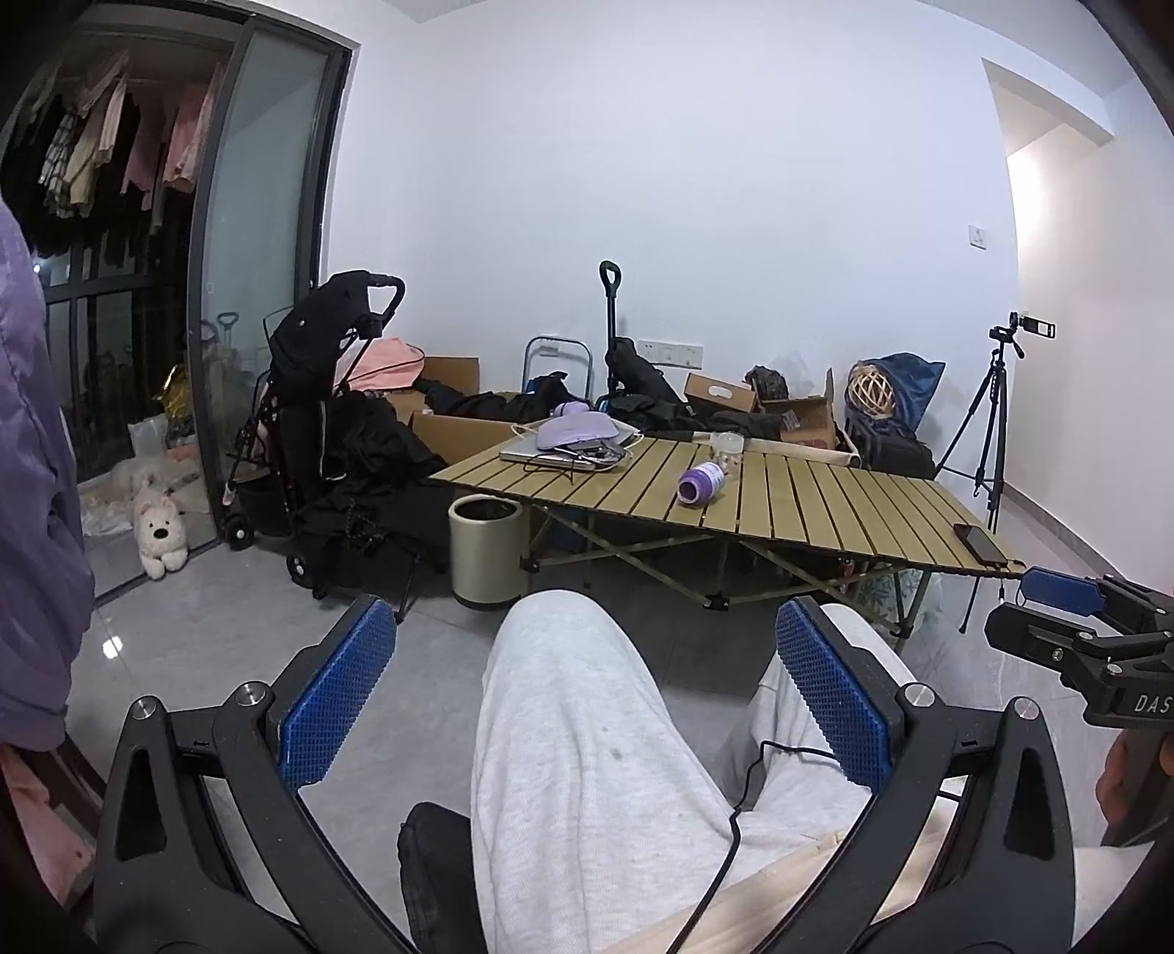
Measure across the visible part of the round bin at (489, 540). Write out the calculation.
Real size ≈ 22.1 cm
Opposite edges: (450, 552), (528, 549)
Size in pixels = √((528 - 450)² + (552 - 549)²) = 78 px
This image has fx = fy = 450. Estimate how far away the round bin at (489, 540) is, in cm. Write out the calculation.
Depth = focal length × real size / size in pixels = 450 × 22.1 / 78 = 127.5 cm
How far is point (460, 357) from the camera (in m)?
1.938
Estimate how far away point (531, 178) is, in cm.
159.0
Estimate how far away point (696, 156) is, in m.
1.383
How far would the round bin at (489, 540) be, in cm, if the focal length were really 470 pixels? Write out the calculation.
Depth = focal length × real size / size in pixels = 470 × 22.1 / 78 = 133.2 cm
